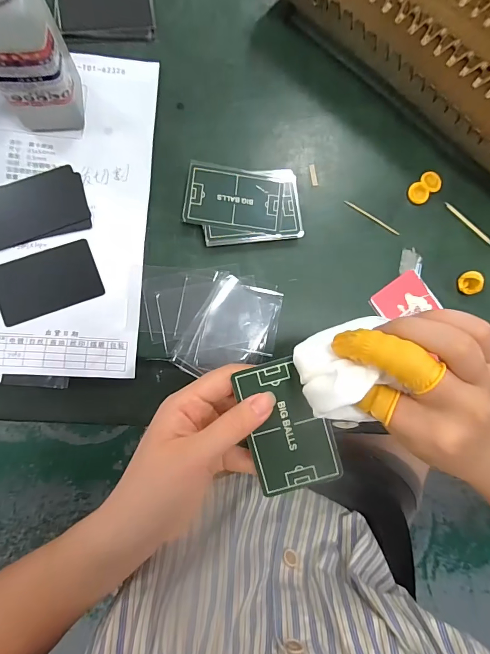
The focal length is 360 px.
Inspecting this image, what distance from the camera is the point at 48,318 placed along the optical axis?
29.7 centimetres

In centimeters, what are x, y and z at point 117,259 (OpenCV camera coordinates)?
(-11.0, -5.8, 30.7)

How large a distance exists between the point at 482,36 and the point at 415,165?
0.110m

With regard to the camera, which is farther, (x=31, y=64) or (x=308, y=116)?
(x=308, y=116)

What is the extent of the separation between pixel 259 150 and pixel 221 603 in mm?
366

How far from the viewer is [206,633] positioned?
21.7 centimetres

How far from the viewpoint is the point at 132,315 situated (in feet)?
0.998

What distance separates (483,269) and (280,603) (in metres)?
0.348

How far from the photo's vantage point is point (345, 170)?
347mm

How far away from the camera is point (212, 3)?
35.1 cm

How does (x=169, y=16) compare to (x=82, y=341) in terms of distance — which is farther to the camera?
(x=169, y=16)

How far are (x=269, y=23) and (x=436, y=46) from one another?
0.164 metres

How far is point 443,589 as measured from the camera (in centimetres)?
105.2

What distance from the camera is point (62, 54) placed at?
0.270 meters

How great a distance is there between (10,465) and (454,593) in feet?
4.348

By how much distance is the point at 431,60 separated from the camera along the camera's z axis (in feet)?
0.996

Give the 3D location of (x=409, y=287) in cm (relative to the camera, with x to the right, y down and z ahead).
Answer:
(15.9, -3.8, 34.2)

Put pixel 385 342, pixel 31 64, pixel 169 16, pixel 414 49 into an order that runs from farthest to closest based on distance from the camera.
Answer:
pixel 169 16, pixel 414 49, pixel 31 64, pixel 385 342

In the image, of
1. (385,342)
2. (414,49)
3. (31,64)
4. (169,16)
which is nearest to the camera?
(385,342)

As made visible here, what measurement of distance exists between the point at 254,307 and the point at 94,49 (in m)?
0.277

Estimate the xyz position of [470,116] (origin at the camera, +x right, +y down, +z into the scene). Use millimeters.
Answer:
(202, -188, 317)

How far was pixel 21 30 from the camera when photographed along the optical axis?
233 millimetres

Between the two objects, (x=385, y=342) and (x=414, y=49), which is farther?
(x=414, y=49)
